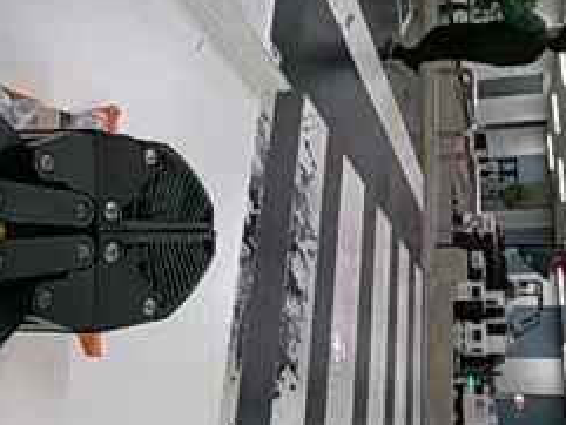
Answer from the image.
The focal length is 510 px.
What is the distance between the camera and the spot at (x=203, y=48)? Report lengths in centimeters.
57.9 centimeters
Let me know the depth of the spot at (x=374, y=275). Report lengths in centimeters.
412.9 centimeters
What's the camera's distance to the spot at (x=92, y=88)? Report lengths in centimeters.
43.4 centimeters
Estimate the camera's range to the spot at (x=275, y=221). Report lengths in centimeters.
249.5 centimeters
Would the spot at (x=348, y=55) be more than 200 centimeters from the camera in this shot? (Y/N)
Y
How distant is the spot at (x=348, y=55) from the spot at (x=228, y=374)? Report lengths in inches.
102.8 inches
